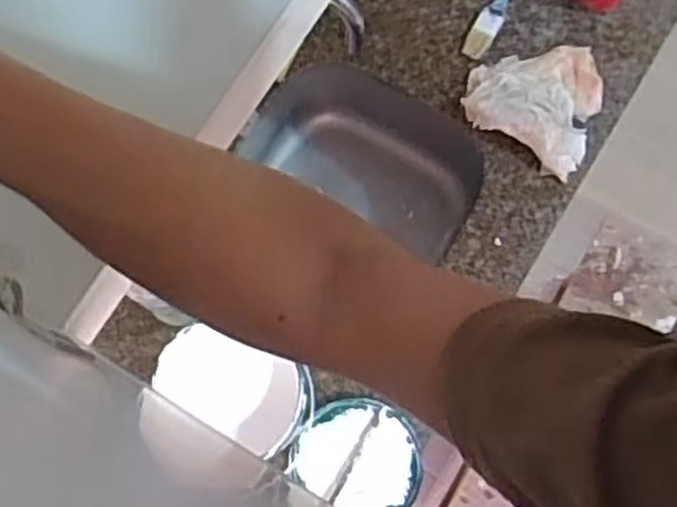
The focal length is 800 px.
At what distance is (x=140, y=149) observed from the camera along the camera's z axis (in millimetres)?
377

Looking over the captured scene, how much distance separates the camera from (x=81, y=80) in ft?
1.616

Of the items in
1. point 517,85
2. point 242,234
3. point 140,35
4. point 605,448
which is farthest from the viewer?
point 517,85

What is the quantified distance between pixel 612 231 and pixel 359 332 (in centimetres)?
128.9

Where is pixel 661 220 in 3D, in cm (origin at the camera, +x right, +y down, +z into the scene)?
(88.3, -9.1, 227.5)

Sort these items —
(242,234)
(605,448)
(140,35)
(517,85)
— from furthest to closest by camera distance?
(517,85), (140,35), (242,234), (605,448)

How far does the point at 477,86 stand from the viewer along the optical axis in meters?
1.205

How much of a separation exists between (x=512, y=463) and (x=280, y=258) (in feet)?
0.434

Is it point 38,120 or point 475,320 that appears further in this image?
point 38,120

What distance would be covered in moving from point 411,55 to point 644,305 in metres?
0.641

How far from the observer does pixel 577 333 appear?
0.275 m

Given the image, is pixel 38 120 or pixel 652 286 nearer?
pixel 38 120

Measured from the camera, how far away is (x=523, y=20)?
1262 mm

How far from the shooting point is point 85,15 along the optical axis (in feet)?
1.572

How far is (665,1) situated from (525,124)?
1.043 feet

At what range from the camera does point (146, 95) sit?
20.11 inches

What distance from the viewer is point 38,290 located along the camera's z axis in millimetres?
444

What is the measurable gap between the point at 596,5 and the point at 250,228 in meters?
1.077

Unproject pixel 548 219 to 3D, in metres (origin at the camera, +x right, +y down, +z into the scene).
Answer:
(0.302, -0.049, 1.186)

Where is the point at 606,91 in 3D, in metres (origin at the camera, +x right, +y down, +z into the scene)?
(0.394, -0.241, 1.219)

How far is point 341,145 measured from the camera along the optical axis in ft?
4.716

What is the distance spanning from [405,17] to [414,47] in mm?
51

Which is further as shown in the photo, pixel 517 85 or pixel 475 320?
pixel 517 85
